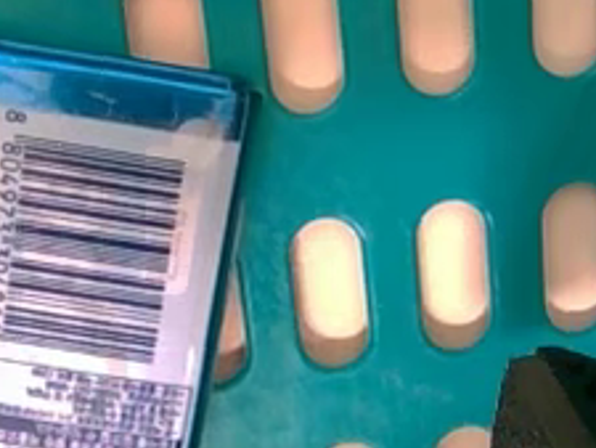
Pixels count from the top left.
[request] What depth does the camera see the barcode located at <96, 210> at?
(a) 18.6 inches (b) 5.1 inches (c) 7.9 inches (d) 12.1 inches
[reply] b
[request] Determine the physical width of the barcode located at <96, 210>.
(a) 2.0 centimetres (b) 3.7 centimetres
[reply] a
